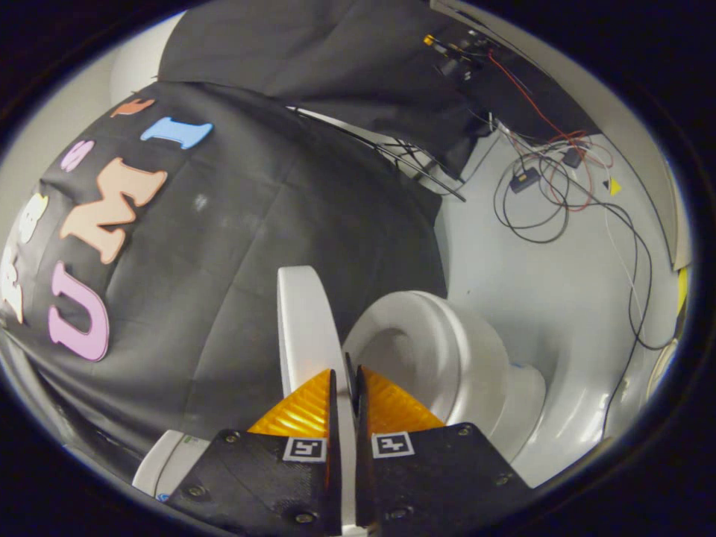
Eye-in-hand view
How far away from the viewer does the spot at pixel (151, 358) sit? about 44.5 centimetres
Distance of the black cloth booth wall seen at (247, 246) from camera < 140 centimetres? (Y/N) Y
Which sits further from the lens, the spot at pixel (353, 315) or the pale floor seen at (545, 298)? the spot at pixel (353, 315)
